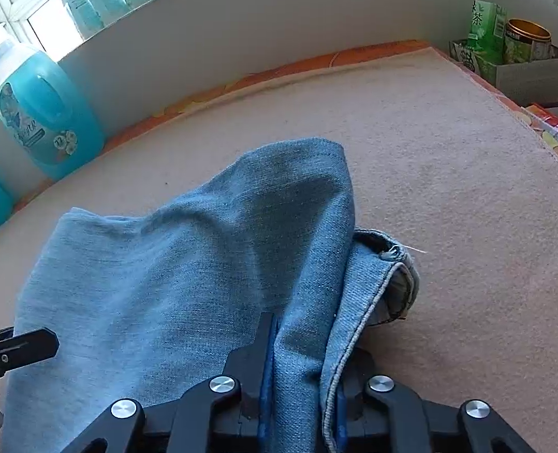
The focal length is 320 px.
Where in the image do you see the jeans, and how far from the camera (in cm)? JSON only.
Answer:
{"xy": [190, 288], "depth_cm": 15.3}

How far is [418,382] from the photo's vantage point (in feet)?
0.416

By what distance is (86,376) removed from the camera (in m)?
0.155

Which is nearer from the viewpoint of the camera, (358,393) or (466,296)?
(358,393)

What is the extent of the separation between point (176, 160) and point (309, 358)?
0.958 feet

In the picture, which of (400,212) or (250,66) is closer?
(400,212)

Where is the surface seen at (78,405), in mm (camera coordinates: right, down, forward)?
(-126, 107, 145)

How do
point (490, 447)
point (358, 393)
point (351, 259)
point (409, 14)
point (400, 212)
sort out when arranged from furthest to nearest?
point (409, 14) > point (400, 212) > point (351, 259) > point (358, 393) > point (490, 447)

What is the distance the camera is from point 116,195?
0.335 metres

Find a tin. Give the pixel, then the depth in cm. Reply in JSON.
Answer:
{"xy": [511, 50], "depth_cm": 32.0}

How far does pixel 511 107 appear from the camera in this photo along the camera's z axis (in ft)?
0.792

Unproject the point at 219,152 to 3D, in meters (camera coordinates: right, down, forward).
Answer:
(-0.060, -0.075, 0.314)

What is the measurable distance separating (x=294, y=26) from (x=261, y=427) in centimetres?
48.0

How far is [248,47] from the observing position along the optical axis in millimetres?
424

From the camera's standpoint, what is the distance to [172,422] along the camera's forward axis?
0.216ft

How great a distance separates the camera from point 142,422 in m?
0.063

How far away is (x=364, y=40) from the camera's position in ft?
1.374

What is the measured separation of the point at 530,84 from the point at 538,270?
356mm

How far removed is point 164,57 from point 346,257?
45.2 centimetres
